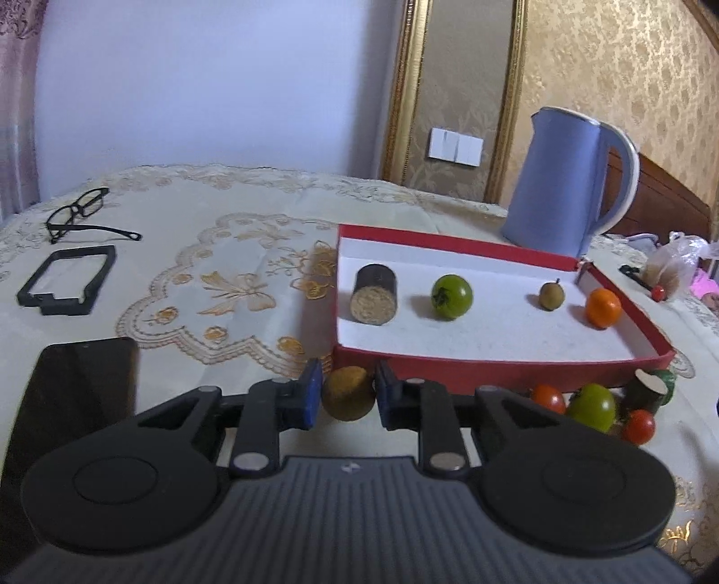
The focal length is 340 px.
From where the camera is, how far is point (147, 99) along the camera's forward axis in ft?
2.52

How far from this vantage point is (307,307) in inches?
10.08

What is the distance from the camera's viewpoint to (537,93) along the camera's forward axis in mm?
884

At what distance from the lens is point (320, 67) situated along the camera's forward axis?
828 millimetres

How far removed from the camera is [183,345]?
0.20 metres

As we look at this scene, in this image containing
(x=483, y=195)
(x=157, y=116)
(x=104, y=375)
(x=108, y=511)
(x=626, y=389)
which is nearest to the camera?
(x=108, y=511)

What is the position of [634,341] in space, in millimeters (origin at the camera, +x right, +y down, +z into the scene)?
(298, 60, 251)

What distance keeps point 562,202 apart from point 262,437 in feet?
1.63

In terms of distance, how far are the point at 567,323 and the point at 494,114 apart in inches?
33.26

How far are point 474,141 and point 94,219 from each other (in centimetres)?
97.6

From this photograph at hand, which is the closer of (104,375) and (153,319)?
(104,375)

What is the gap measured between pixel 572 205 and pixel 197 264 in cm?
49.1

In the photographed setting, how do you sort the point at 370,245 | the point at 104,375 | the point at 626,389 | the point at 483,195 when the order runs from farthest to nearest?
the point at 483,195, the point at 370,245, the point at 626,389, the point at 104,375

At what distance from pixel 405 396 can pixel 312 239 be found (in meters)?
0.29

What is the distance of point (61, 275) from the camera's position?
9.40 inches

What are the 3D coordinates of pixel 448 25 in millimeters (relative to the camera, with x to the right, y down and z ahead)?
(288, -750, 723)

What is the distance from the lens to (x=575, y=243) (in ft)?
1.39

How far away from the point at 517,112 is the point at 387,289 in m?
0.97

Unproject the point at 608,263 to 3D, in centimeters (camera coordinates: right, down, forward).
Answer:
(49.7, -4.1, 49.9)

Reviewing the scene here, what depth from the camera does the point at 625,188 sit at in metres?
0.34

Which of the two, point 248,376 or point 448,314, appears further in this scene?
point 448,314

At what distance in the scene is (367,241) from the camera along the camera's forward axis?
0.34 meters

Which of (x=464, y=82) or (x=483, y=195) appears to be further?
(x=483, y=195)
